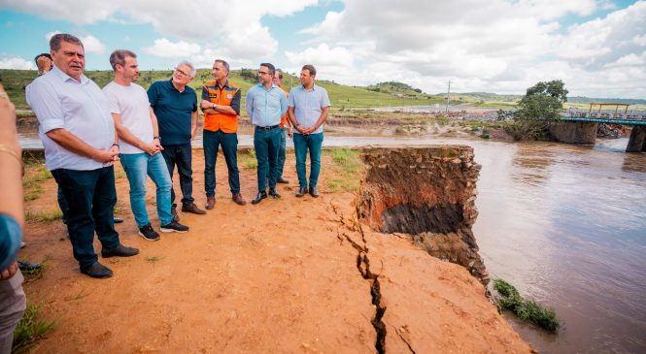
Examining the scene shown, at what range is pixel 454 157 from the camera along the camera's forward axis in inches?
329

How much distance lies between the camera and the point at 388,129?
38.8 meters

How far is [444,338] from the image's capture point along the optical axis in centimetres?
276

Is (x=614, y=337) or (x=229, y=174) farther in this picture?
(x=614, y=337)

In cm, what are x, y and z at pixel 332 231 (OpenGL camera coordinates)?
(14, -80, -450)

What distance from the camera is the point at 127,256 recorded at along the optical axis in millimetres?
3465

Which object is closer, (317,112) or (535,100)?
(317,112)

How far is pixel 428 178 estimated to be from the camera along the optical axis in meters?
8.44

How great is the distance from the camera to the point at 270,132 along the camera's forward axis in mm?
5203

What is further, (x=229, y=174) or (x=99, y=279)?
(x=229, y=174)

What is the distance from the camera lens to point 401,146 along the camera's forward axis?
8.33 meters

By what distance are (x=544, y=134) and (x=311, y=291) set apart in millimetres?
47462

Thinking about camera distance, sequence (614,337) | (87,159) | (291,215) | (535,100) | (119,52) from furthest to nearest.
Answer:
(535,100) > (614,337) > (291,215) > (119,52) > (87,159)

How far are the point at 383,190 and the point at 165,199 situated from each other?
5.61 metres

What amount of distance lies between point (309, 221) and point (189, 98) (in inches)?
99.8

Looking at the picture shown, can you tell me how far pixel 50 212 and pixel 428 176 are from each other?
8023mm

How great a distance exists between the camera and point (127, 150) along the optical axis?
3482 millimetres

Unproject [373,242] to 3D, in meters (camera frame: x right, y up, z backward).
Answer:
(0.74, -0.97, -4.48)

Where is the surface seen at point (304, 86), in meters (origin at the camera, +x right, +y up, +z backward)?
(-0.33, 1.64, -5.54)

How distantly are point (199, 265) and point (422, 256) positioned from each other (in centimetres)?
295

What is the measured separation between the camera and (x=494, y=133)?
39.3 metres

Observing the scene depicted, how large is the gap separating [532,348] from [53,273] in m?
4.75

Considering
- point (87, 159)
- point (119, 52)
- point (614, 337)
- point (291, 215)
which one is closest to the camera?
point (87, 159)
